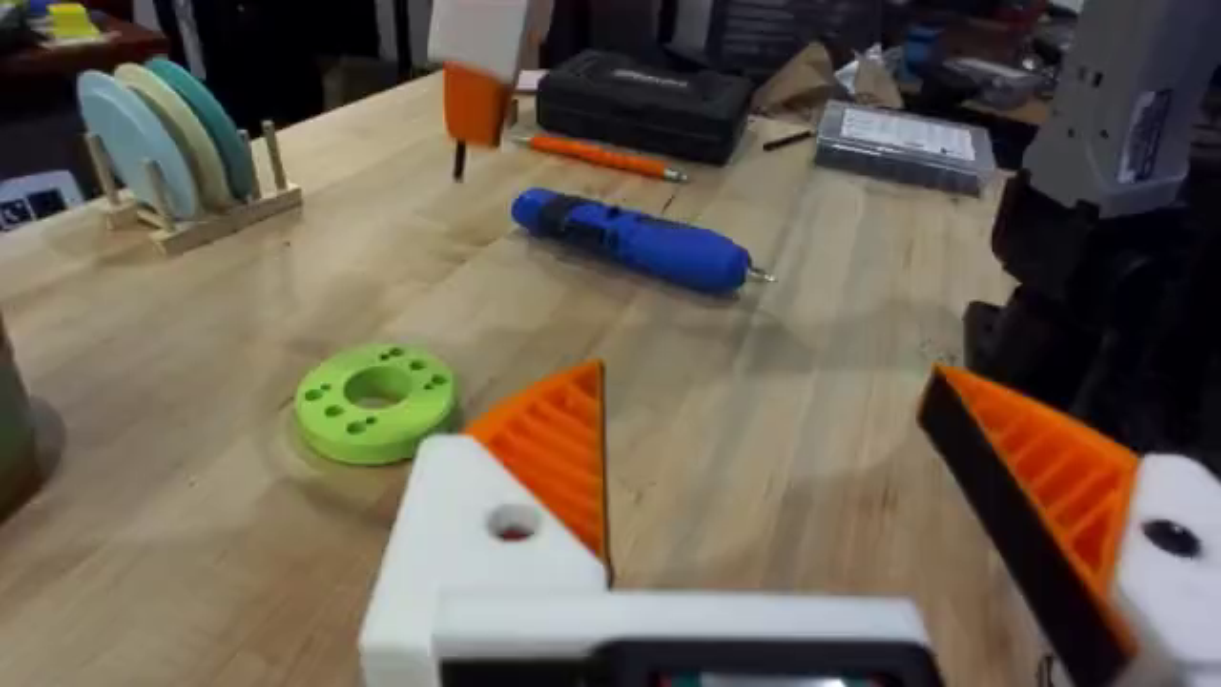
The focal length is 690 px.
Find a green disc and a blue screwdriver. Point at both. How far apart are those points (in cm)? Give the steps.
Green disc: at (374, 401), depth ≈ 41.1 cm
Blue screwdriver: at (676, 250), depth ≈ 53.2 cm
Difference across the image ≈ 21.8 cm
Depth difference = 53.2 - 41.1 = 12.1 cm
Distance = √(difference across the image² + depth difference²) = √(21.8² + 12.1²) = 24.9 cm
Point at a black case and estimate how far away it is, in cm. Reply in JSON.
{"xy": [624, 104], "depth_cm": 76.5}
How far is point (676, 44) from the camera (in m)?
1.720
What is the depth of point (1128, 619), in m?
0.127
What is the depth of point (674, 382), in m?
0.458
